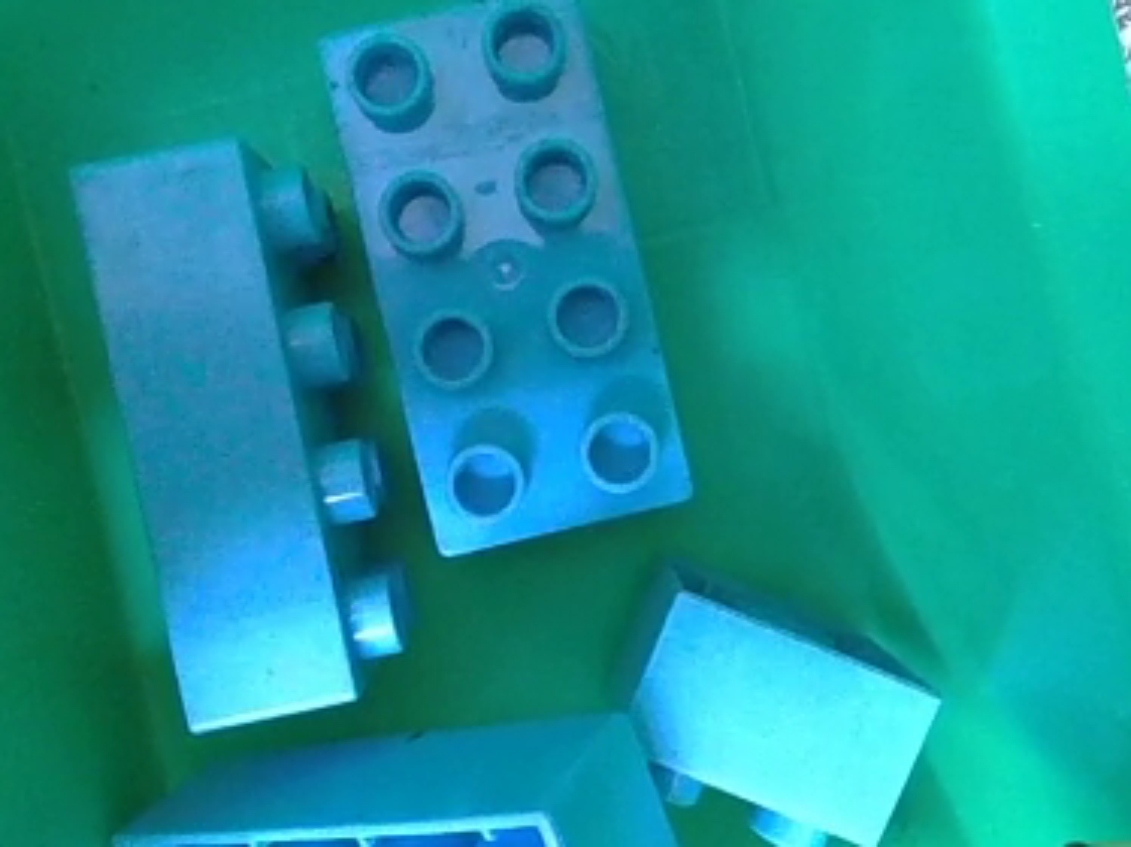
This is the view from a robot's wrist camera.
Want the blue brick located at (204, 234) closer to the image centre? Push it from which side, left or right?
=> left
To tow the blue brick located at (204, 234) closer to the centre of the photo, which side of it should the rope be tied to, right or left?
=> right
